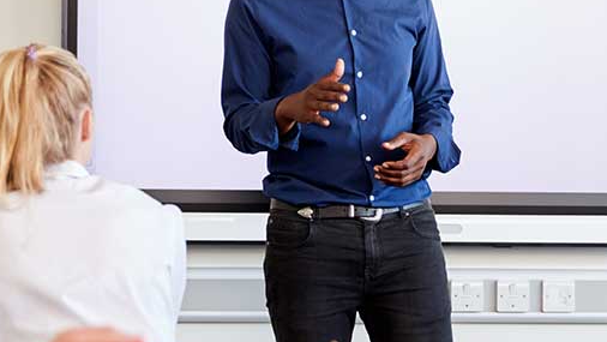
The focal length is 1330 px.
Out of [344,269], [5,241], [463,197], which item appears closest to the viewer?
[5,241]

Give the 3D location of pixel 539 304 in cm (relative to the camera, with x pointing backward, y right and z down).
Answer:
(-372, 66, 38)

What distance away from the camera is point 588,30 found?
3.75 m

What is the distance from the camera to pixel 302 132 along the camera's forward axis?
9.43 ft

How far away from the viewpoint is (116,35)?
3751mm

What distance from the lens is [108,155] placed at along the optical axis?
3775 mm

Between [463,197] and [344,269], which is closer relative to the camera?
[344,269]

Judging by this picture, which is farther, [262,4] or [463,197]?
[463,197]

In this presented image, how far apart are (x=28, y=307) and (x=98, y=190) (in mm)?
239

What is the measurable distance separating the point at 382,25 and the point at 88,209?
958mm

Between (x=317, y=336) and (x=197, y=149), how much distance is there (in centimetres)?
112

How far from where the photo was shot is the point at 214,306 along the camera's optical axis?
3734mm

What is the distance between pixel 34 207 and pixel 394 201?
0.87 meters

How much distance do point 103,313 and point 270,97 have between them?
0.94 metres

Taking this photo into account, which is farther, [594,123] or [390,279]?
[594,123]

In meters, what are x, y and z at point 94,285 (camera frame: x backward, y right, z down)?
(-2.20, -0.34, 0.18)

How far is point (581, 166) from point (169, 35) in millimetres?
1218

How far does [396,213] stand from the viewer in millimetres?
2844

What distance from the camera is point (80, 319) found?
2.19 metres

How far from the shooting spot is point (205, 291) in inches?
147

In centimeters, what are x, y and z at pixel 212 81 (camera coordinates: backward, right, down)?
(-376, -25, -25)

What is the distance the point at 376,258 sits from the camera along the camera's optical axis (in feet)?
9.18

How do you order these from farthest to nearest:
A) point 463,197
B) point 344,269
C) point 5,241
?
point 463,197
point 344,269
point 5,241
